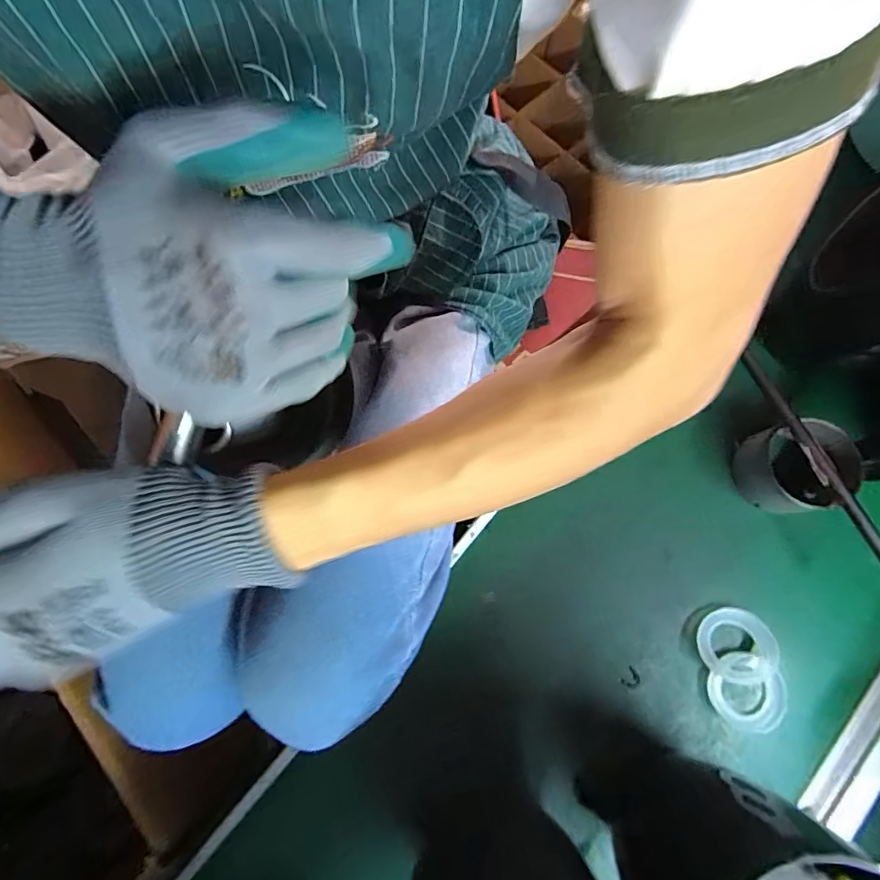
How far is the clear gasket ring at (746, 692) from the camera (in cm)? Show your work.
Opposite edges: (746, 651), (746, 731)
Actual size ≈ 6.6 cm
Size in the image = 731 - 651 = 80 px
Focal length ≈ 490 px
Depth = focal length * actual size / size in the image = 490 * 6.6 / 80 = 40.4 cm
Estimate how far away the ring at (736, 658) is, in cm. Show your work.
Opposite edges: (695, 645), (778, 645)
Actual size ≈ 7.0 cm
Size in the image = 778 - 695 = 83 px
Depth = focal length * actual size / size in the image = 490 * 7.0 / 83 = 41.3 cm
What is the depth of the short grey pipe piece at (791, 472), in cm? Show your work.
Opposite edges: (730, 467), (863, 467)
Actual size ≈ 11.4 cm
Size in the image = 863 - 730 = 133 px
Depth = focal length * actual size / size in the image = 490 * 11.4 / 133 = 42.0 cm
